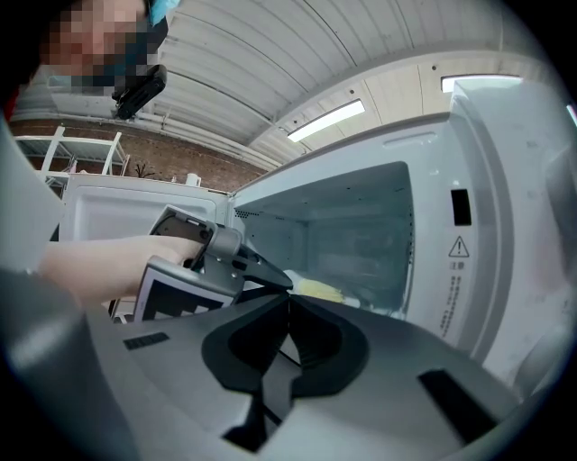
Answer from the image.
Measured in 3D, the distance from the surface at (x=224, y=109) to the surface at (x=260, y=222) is 232.1 cm.
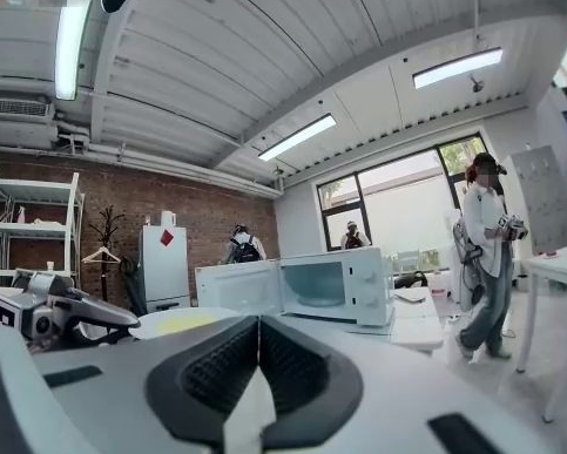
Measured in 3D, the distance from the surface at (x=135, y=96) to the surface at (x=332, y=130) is 259.8 cm.
